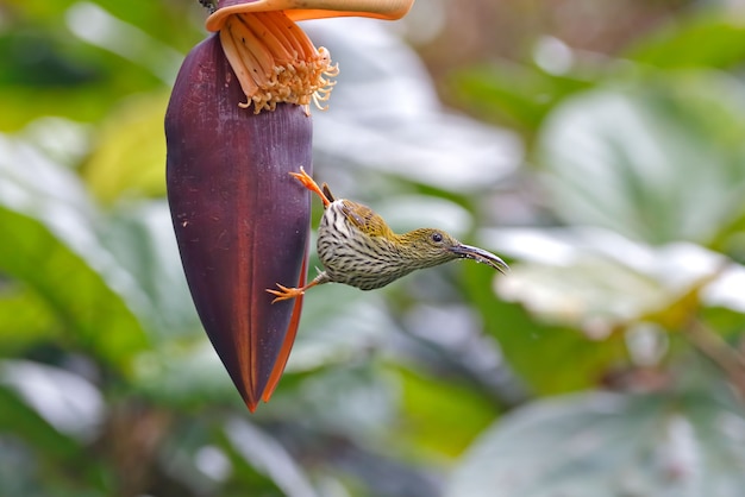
Input: What depth would a depth sensor at the camera report for the bird (centimetres)?
Output: Estimated at 114.7 cm.
Input: Is the spot at pixel (371, 253) less than 300 cm out from the lens?
Output: Yes.
Input: I want to know how far the spot at pixel (191, 86) is from the camera. [centimetres]
Output: Approximately 113.3 cm.
Input: The spot at pixel (244, 65) — depth (centimetres)?
Output: Depth: 114.0 cm.
Input: In this picture, how far from the camera is the spot at pixel (268, 324) (centimetres)?
Output: 115.4 cm.
